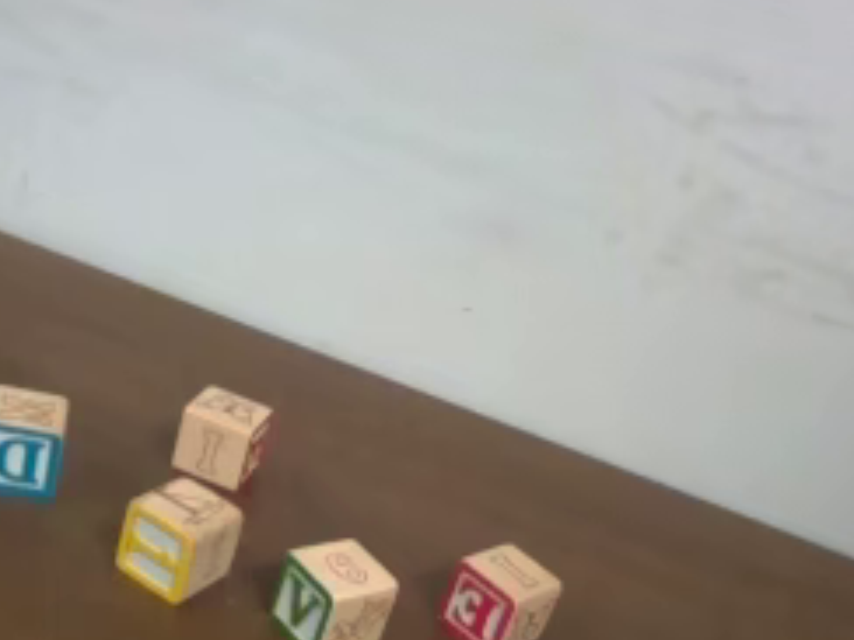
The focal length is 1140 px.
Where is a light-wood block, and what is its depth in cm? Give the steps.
Pixel: (498, 603)
Opposite edges: (453, 578), (544, 624)
Apparent size = √((544 − 453)² + (624 − 578)²) = 102 px
Physical size ≈ 3.9 cm
Depth = focal length × physical size ÷ apparent size = 1140 × 3.9 ÷ 102 = 43.6 cm
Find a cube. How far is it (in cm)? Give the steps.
Pixel: (337, 585)
Opposite edges: (293, 639), (372, 559)
Apparent size = √((372 − 293)² + (639 − 559)²) = 112 px
Physical size ≈ 4.0 cm
Depth = focal length × physical size ÷ apparent size = 1140 × 4.0 ÷ 112 = 40.7 cm
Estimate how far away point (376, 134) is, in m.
0.60
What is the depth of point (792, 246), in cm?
56.7
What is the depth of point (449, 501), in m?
0.54
